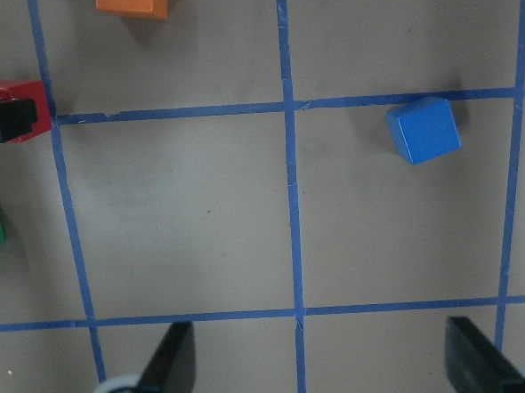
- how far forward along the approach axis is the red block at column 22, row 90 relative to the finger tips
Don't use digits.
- Twenty-two centimetres
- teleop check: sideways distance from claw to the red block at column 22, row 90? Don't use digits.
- Left by twenty-five centimetres
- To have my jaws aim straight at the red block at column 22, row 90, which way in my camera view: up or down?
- Up
